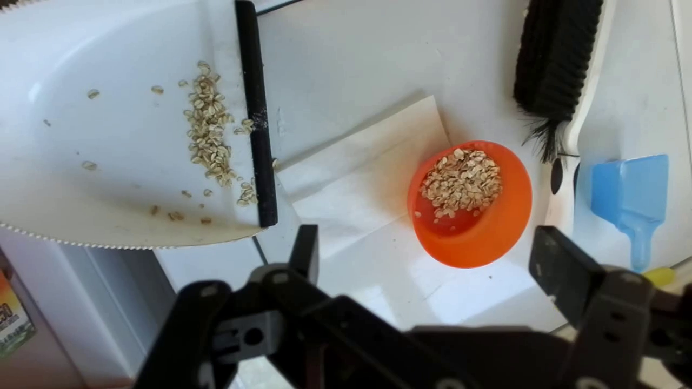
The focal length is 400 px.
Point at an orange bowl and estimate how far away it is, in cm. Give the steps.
Location: (467, 255)
Opposite edges: (451, 147), (492, 261)
Size in the image = √((492 − 451)² + (261 − 147)²) = 121 px
Physical size ≈ 12.1 cm
Depth = focal length × physical size ÷ size in the image = 400 × 12.1 ÷ 121 = 40.0 cm
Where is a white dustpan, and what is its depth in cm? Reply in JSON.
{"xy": [124, 134], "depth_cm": 33.5}
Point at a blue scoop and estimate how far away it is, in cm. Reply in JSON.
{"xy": [638, 186], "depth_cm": 41.4}
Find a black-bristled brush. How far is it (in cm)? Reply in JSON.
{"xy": [554, 60], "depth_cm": 37.1}
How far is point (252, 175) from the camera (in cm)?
36.4
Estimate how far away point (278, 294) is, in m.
0.108
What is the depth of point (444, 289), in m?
0.432
